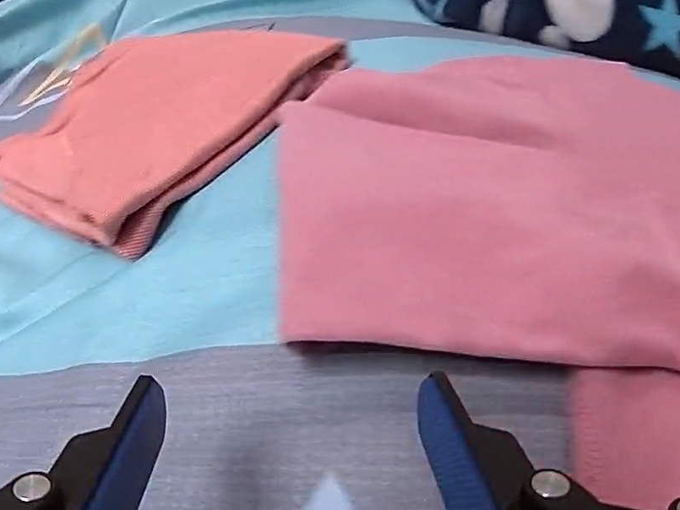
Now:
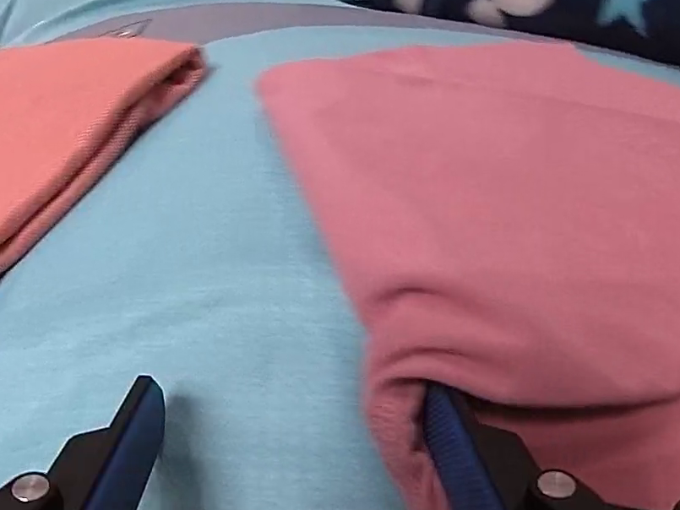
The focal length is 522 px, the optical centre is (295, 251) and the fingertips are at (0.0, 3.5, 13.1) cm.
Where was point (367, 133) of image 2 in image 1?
[475, 122]
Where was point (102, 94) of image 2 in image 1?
[264, 71]
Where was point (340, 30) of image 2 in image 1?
[448, 41]
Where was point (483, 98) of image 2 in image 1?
[561, 100]
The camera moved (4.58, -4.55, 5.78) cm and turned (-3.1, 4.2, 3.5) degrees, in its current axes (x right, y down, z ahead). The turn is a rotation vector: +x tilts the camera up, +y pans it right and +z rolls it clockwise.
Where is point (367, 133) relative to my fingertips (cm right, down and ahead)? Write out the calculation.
Match in image 1: (475, 122)
Lens distortion: too large to triangulate
Depth by eye ~ 17.3 cm
Right of the camera = (x - centre x) * depth / focal length = (367 - 295) * 17.3 / 522 = 2.4 cm
Down from the camera = (y - centre y) * depth / focal length = (133 - 251) * 17.3 / 522 = -3.9 cm
From the fingertips = (right, down, depth) - fingertips = (2.4, -3.9, 17.3) - (0.0, 3.5, 13.1) = (2.4, -7.4, 4.2) cm
Between the fingers? no
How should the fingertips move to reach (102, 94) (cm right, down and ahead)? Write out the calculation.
Match in image 1: (264, 71)
Lens distortion: too large to triangulate
Depth by eye ~ 22.3 cm
Right of the camera ~ -9.0 cm
Down from the camera ~ -7.3 cm
From the fingertips = (right, down, depth) - fingertips = (-9.0, -7.3, 22.3) - (0.0, 3.5, 13.1) = (-9.0, -10.8, 9.2) cm
Between the fingers? no
